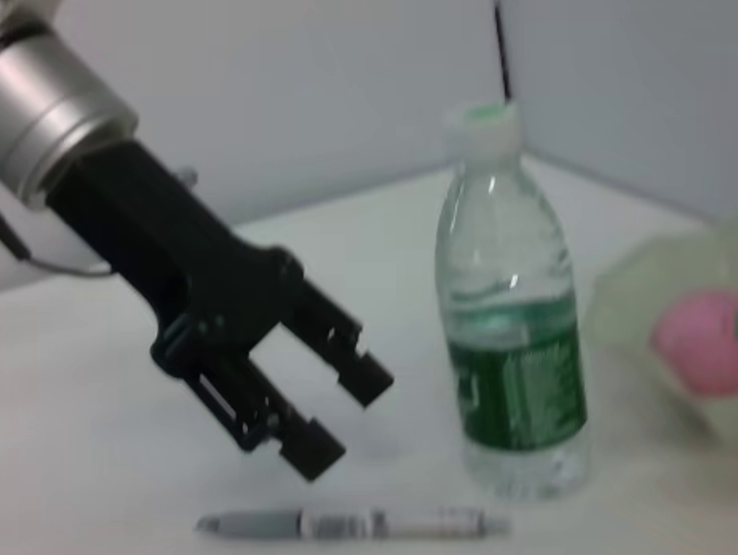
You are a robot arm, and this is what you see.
What's the distance from my viewpoint to the silver pen at [349, 525]?
A) 44 centimetres
B) 27 centimetres
A
Quick check: how far is the point at [735, 16] from the silver pen at [349, 525]?
A) 41 centimetres
B) 74 centimetres
A
Between the point at [150, 493] and the point at [433, 312], which is further from where the shot was taken?
A) the point at [433, 312]
B) the point at [150, 493]
A
